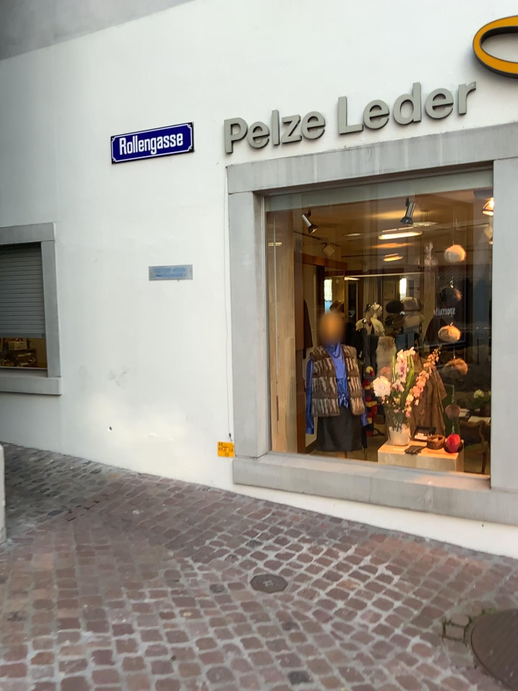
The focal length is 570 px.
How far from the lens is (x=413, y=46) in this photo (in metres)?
3.42

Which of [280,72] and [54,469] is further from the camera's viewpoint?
[54,469]

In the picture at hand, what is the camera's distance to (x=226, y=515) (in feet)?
12.5

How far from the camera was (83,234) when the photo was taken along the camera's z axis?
467 centimetres

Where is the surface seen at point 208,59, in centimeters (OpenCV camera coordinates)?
(-37, -200, 405)

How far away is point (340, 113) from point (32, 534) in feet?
10.4

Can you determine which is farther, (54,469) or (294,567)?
(54,469)

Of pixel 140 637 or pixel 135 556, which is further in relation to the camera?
pixel 135 556

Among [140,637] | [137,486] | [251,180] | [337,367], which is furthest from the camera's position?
[337,367]

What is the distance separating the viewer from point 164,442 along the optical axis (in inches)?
176

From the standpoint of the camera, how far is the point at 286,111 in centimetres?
381

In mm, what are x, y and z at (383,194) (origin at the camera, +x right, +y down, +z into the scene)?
(804, -974, 3752)

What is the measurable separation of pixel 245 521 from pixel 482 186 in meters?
2.56

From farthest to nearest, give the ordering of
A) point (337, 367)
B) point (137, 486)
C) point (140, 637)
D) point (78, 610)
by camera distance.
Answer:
point (337, 367) > point (137, 486) > point (78, 610) > point (140, 637)

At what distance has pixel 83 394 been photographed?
15.7 ft

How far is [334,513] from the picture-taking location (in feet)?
12.6

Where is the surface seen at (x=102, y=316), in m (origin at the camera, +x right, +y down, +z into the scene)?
(-1.28, -0.22, 4.65)

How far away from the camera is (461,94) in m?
3.31

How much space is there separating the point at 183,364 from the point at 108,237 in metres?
1.20

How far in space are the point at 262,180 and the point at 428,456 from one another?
2.25m

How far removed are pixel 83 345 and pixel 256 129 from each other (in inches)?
87.7

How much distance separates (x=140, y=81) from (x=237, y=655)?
3.88m

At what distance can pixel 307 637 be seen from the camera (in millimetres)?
2529
